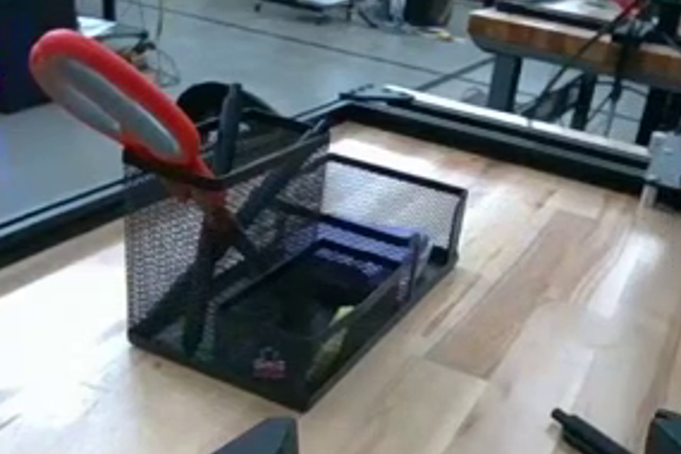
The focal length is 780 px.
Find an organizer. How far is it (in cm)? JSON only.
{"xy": [266, 302], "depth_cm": 39.5}
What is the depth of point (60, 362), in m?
0.361
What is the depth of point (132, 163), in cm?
32.4
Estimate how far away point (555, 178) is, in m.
0.703
